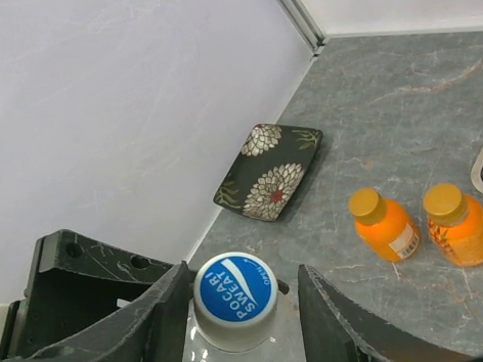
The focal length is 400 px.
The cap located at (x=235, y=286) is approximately 0.03 metres in width.
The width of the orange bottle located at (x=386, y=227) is 0.06 metres.
